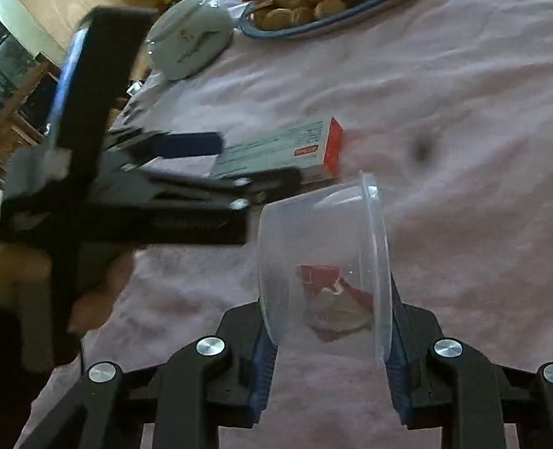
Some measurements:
I'm trying to figure out how much farther back point (459, 250) is than point (131, 380). Any idea in metres? Just the number.
0.080
How far off is point (293, 181) from whoever took this picture in metres? Just the number.
0.209
For my depth test, please say which of point (100, 0) and point (515, 293) is the farther object.
point (100, 0)
distance from camera to point (366, 381) in metres? Just the number.
0.154
